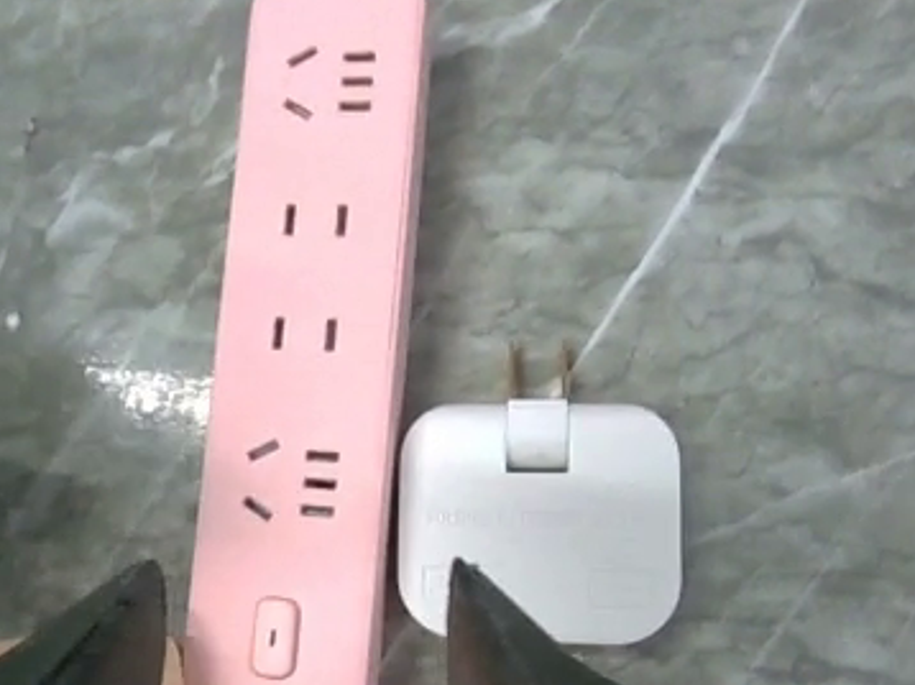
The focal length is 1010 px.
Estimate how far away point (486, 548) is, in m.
0.235
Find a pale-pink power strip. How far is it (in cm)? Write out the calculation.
Pixel: (330, 139)
Opposite edges: (214, 379), (400, 395)
Apparent size = √((400 − 214)² + (395 − 379)²) = 187 px
Physical size ≈ 4.5 cm
Distance = focal length × physical size / apparent size = 1010 × 4.5 / 187 = 24.3 cm
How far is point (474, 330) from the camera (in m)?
0.258
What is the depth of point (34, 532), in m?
0.274
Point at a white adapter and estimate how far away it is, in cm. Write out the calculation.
Pixel: (553, 497)
Opposite edges: (399, 520), (681, 520)
Apparent size = 681 − 399 = 282 px
Physical size ≈ 6.4 cm
Distance = focal length × physical size / apparent size = 1010 × 6.4 / 282 = 22.9 cm
